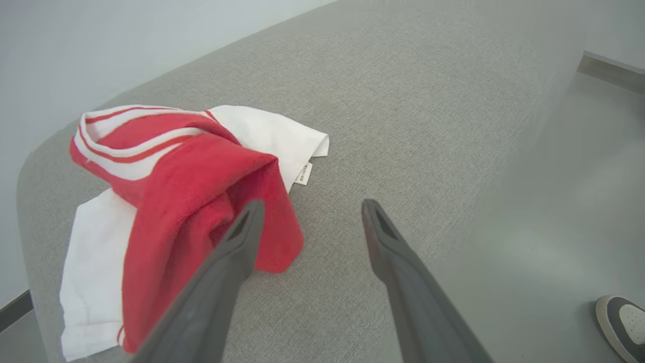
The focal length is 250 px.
Question: What depth does the camera see the small white label at <303, 174> at?
Answer: 22.0 cm

Question: Could you tell me how far apart the spot at pixel <111, 319> and the spot at pixel <325, 226> really are?
Answer: 16.6 cm

Question: Is the spot at pixel <481, 24> nearer the camera than the spot at pixel <159, 67>, or is it the reverse?
Answer: The spot at pixel <159, 67>

Question: What's the camera's distance to the spot at pixel <312, 235>?
Answer: 18.6 cm

Question: please estimate depth for the spot at pixel <311, 321>
Answer: 16.0 cm

Question: What's nearer the camera in this picture, the spot at pixel <325, 226> or the spot at pixel <260, 24>?
Answer: The spot at pixel <325, 226>

Question: how about the spot at pixel <111, 319>, is it farther than 9.5 cm from the camera
Answer: Yes

